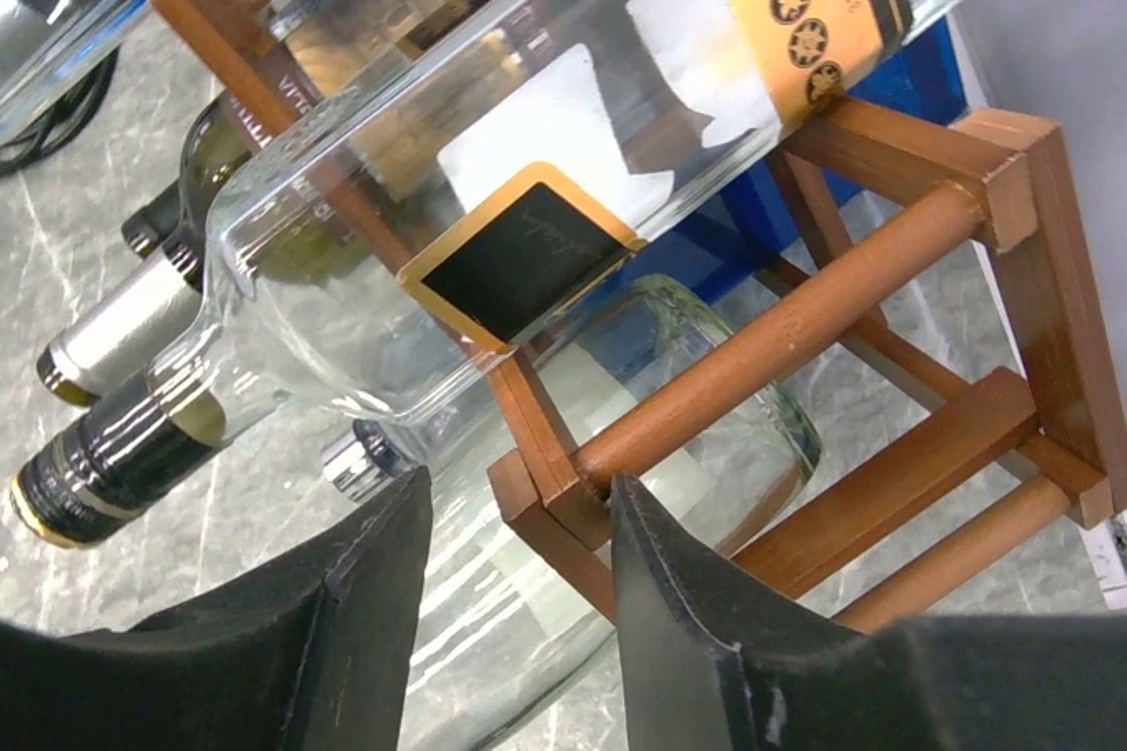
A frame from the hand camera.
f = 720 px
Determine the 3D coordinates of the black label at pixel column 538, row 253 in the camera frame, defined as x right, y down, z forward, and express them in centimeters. (-0.1, -3.1, 15.9)
